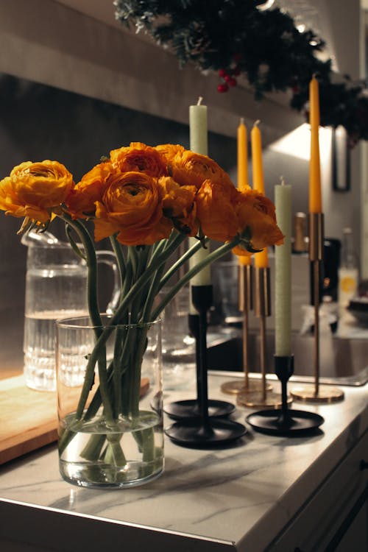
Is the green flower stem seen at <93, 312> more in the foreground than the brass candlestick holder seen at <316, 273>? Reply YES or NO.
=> YES
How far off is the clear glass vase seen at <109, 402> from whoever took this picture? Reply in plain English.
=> 1.2 metres from the camera.
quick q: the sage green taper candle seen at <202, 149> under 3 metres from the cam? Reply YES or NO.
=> YES
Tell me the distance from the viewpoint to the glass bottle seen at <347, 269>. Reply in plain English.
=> The camera is 3.1 metres from the glass bottle seen at <347, 269>.
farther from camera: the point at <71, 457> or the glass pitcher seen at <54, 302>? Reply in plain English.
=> The glass pitcher seen at <54, 302> is further.
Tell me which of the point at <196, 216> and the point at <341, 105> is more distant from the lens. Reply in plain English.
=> the point at <341, 105>
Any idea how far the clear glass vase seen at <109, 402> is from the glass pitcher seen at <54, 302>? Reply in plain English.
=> Approximately 0.4 metres.
